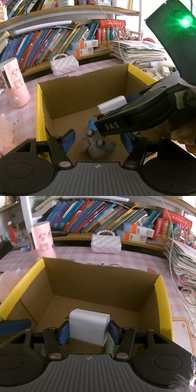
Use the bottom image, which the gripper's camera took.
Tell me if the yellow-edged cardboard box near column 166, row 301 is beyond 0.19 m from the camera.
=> no
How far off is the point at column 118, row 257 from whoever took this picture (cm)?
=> roughly 43 cm
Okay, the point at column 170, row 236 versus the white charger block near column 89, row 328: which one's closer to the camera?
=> the white charger block near column 89, row 328
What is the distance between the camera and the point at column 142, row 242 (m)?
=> roughly 0.48 m
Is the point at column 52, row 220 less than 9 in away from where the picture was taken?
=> no
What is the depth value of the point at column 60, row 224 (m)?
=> roughly 0.49 m
